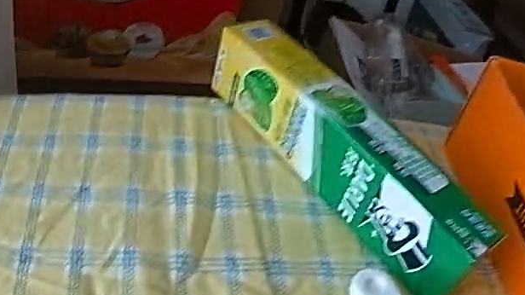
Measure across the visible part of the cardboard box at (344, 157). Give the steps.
Real size ≈ 6.5 cm
Edges: (312, 188), (384, 119)
Size in the image = √((384 - 312)² + (188 - 119)²) = 100 px
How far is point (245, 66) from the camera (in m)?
0.360
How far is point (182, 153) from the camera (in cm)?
34.8
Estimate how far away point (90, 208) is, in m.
0.304
